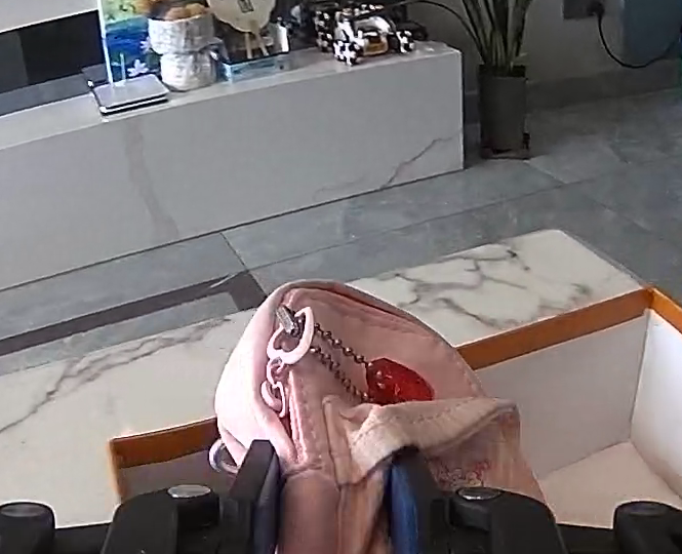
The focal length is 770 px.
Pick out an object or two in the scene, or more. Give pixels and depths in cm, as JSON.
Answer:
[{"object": "pink pouch", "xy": [376, 425], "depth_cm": 13.7}]

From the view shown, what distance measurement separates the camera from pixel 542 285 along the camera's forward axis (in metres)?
0.625

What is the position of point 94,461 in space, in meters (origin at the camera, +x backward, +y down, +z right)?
(-0.477, 0.121, -0.162)

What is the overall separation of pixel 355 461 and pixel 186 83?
157.2 centimetres

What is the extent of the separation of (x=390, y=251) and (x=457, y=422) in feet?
4.638

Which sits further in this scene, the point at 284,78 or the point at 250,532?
the point at 284,78

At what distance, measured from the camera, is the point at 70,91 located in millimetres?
1670

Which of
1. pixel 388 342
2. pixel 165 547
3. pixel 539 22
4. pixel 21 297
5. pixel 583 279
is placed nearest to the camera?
pixel 165 547

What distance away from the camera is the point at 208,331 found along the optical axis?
1.979 feet

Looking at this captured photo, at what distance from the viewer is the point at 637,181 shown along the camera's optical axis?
177.1 cm

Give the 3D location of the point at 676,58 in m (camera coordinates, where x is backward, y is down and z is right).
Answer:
(-2.370, -0.745, 1.146)

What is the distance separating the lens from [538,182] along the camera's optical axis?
70.72 inches

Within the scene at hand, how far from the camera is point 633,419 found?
0.438 metres

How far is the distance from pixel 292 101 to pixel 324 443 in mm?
1537

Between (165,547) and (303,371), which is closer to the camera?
(165,547)

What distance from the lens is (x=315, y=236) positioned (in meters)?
1.624

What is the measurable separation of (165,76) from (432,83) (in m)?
0.609

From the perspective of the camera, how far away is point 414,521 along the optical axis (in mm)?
105
